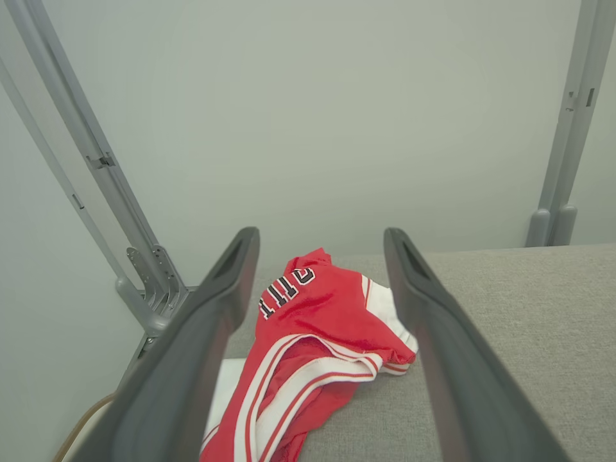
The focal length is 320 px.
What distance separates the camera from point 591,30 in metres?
0.486

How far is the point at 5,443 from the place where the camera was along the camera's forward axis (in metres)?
0.432

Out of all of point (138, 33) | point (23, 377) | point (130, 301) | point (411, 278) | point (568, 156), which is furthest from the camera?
point (130, 301)

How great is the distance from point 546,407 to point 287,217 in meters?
0.580

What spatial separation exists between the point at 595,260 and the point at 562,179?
1.129ft

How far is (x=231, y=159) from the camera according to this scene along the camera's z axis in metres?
0.672

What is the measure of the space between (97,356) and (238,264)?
0.696 m

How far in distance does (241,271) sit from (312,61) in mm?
559

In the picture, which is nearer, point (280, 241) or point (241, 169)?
point (241, 169)

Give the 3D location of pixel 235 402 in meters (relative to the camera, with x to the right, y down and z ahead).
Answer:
(-0.059, 0.140, 0.257)

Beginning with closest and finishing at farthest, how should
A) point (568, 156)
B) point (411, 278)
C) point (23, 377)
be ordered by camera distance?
point (411, 278), point (23, 377), point (568, 156)

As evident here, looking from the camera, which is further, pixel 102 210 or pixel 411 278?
pixel 102 210

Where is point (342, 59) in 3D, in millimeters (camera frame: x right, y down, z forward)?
(61, -306, 545)

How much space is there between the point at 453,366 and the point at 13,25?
2.648ft

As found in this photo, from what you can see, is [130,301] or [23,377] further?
[130,301]

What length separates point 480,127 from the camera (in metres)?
0.589

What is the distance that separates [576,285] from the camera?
34.3 cm

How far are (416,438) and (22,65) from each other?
2.633 feet

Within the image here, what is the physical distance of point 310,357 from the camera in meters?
0.276

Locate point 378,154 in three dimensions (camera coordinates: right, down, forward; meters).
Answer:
(0.146, -0.157, 0.638)

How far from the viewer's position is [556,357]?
0.278 m

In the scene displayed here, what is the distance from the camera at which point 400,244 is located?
0.100 metres

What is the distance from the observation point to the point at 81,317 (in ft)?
1.937
